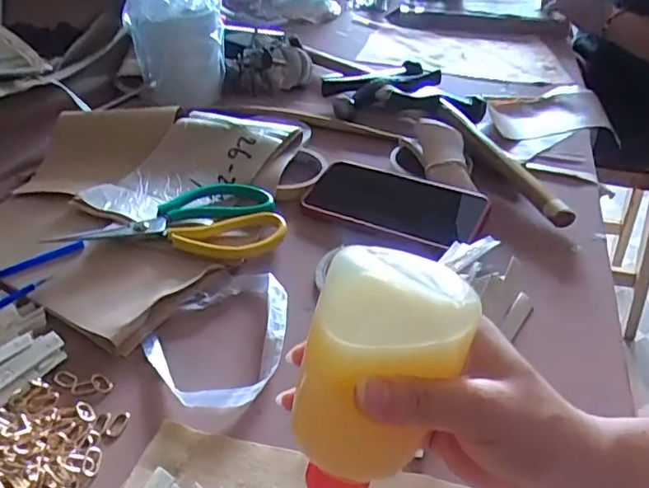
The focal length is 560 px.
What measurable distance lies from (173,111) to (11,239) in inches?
8.79

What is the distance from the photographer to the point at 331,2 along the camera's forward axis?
1053 mm

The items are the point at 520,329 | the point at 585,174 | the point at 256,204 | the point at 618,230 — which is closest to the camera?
the point at 520,329

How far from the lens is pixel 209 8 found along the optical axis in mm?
656

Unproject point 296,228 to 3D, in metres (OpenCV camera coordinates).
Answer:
(-0.026, -0.014, 0.508)

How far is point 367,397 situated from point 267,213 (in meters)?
0.30

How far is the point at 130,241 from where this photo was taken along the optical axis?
0.47 metres

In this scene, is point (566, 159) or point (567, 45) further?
point (567, 45)

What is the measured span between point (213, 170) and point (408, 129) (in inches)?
9.10

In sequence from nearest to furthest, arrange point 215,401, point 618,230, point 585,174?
point 215,401 < point 585,174 < point 618,230

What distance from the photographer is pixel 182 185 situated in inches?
21.64

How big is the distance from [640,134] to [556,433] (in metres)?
0.86

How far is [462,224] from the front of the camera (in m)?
0.53

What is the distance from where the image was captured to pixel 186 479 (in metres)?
0.32

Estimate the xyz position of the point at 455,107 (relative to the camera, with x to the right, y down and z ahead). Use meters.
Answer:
(0.149, -0.155, 0.638)

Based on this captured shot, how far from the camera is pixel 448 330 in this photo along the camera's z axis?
0.745ft

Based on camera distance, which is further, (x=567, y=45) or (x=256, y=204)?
(x=567, y=45)

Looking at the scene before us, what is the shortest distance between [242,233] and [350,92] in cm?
30.7

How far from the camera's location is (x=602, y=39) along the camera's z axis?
99.0 cm

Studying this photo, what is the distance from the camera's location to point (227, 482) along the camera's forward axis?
1.057 feet

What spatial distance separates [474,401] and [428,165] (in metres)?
0.36

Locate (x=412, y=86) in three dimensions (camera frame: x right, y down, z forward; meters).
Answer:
(0.111, -0.199, 0.707)
